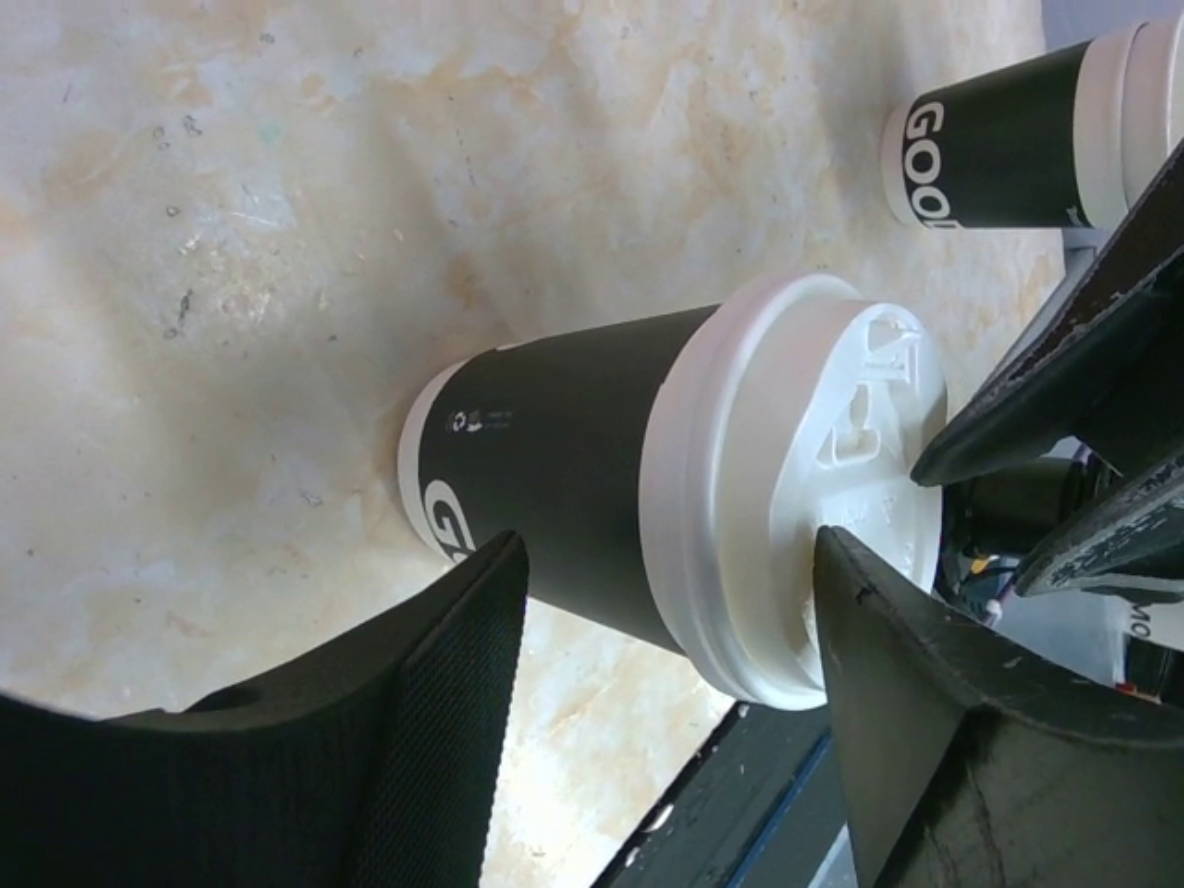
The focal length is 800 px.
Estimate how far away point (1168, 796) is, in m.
0.05
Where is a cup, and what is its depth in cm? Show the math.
Position in the image: (1033, 147)
Edge pixels: (1029, 61), (1083, 227)
Size in pixels = √((1083 − 1029)² + (227 − 61)²) = 175 px
Actual size ≈ 7.6 cm
Depth = focal length × actual size / size in pixels = 800 × 7.6 / 175 = 34.7 cm
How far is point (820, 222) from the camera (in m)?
0.36
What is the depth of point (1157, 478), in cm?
15.6
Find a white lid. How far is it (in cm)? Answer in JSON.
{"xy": [800, 415], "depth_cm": 13.2}
